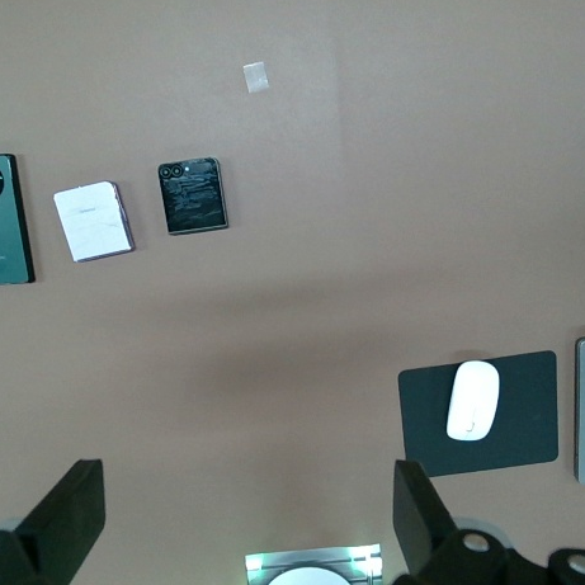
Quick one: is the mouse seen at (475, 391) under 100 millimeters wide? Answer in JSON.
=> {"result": true}
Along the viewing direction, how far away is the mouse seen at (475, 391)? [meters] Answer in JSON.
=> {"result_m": 0.626}
